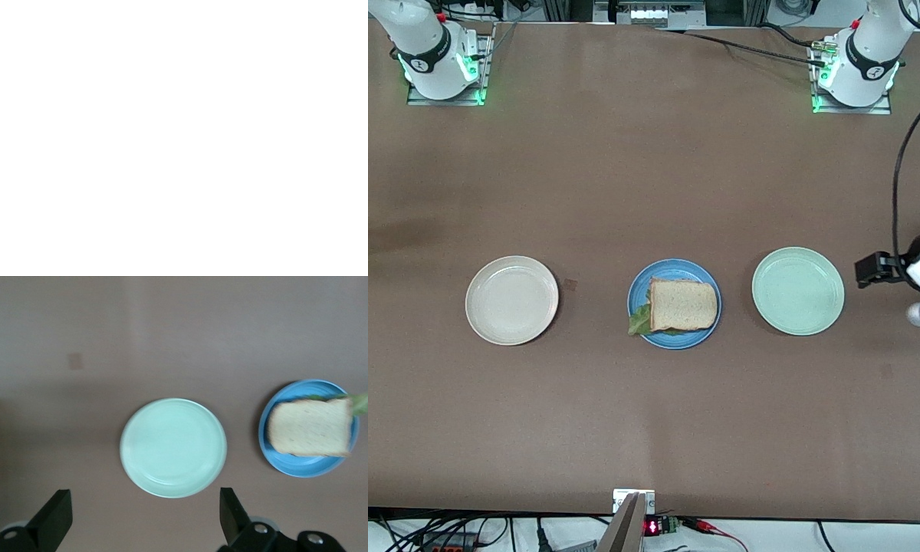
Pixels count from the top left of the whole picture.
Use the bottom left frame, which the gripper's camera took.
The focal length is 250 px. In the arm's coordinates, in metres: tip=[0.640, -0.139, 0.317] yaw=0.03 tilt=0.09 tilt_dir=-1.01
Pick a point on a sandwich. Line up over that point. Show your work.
Sandwich: pixel (310, 428)
Where the gripper would land: (149, 405)
Offset right in the picture ≈ 0.295 m
Offset up in the picture ≈ -0.045 m
Picture right, in the arm's axes = (cos(yaw), sin(yaw)) = (cos(0.03), sin(0.03)) = (1.000, 0.030)
Picture up, in the arm's axes = (-sin(yaw), cos(yaw)) = (-0.030, 1.000)
Move = offset right · picture right + offset up · picture up = 0.295 · (1.000, 0.030) + (-0.045) · (-0.030, 1.000) = (0.296, -0.036) m
New position = tip + move = (0.640, -0.139) + (0.296, -0.036) = (0.936, -0.175) m
Distance to move = √(0.296² + (-0.036)²) = 0.298 m
Lined up to begin with (within 0.02 m)? 0.298 ≥ 0.02, so no
